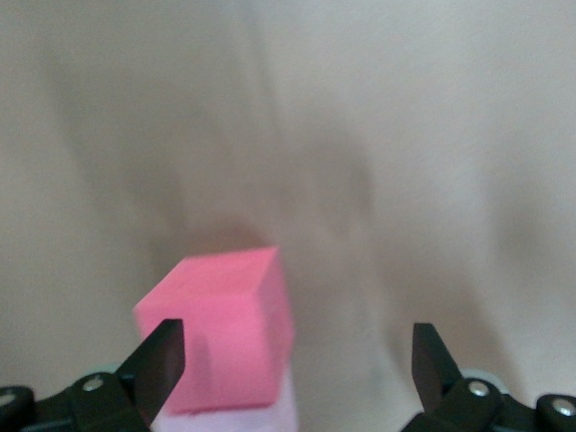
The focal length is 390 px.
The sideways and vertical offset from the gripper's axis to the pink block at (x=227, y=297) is thirty-two millimetres left and seventeen millimetres up.
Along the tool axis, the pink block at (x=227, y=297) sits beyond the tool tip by seven millimetres.
